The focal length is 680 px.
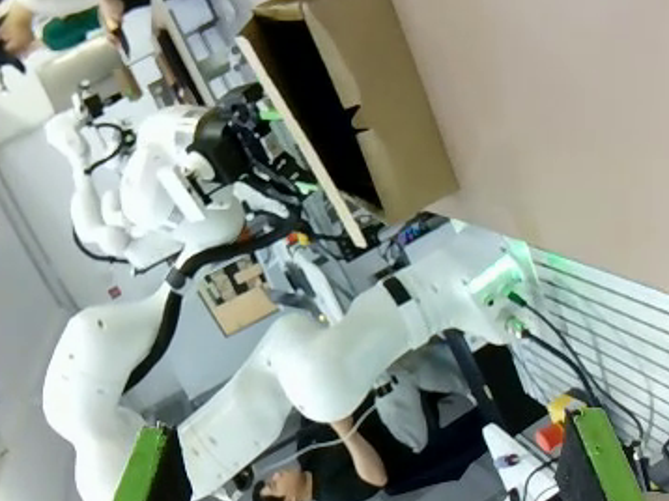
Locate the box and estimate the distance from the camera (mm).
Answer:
(359,81), 621 mm

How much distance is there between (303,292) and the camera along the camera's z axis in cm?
324.9

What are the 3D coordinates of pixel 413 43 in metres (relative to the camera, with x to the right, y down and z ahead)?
(0.074, -0.193, 0.618)

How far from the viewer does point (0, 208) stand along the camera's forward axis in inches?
216.53

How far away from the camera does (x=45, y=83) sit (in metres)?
5.809

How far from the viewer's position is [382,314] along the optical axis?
0.966 meters

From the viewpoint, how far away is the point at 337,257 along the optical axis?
262.8cm

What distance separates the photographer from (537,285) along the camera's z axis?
96.5cm

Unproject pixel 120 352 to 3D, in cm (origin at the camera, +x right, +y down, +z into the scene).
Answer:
(-32.4, 15.4, 99.5)

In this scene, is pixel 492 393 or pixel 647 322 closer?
pixel 647 322

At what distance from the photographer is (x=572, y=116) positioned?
0.445 meters

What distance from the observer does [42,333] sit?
498.3 cm

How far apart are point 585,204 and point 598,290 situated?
37.6 cm

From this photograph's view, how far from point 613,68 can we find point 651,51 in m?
0.040

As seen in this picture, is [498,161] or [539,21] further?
[498,161]

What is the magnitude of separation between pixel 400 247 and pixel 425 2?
2195 millimetres

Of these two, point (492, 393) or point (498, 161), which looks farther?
point (492, 393)

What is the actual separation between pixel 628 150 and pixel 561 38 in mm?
83
